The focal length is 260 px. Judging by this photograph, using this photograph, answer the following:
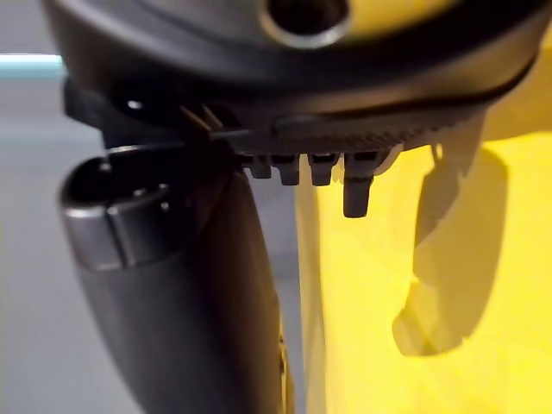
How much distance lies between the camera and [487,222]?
10.4cm

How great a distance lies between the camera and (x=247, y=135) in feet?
0.223

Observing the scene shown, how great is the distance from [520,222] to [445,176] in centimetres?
3.6

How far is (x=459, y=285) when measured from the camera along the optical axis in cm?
11.7

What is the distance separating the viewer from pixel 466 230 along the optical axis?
11.2 cm

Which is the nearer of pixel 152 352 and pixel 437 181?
pixel 152 352

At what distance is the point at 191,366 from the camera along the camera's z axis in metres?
0.057

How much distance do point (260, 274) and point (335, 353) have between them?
0.217 m

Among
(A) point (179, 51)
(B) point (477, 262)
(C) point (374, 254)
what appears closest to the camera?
(A) point (179, 51)

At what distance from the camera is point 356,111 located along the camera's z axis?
6.1 centimetres

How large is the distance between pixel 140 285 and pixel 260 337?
3.8cm

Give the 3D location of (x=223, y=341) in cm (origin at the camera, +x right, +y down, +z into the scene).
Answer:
(-1.3, 2.9, 5.9)

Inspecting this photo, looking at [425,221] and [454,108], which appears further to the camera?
[425,221]

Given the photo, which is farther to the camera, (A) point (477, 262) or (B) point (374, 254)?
(B) point (374, 254)

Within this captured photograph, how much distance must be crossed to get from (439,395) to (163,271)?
149 mm

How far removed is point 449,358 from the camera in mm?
122

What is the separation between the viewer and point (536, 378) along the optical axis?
0.287 ft

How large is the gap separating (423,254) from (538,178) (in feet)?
0.200

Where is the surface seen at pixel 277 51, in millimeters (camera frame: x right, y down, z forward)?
(-1, -31, 51)

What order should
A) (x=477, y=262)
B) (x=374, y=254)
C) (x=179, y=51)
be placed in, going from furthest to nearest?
(x=374, y=254) → (x=477, y=262) → (x=179, y=51)

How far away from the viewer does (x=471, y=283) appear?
11.2 centimetres

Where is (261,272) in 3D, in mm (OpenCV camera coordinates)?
(-6, 19, 79)

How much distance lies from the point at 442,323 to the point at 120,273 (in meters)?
0.140
